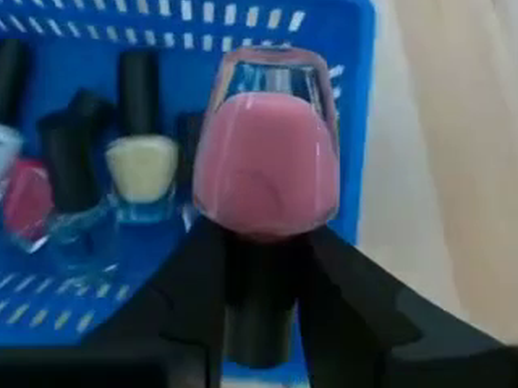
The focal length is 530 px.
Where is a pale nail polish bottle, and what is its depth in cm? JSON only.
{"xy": [143, 151], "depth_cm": 18.7}
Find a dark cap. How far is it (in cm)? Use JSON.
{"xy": [7, 70], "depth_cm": 19.3}
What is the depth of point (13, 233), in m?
0.194
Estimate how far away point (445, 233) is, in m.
0.207
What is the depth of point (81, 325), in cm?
16.4
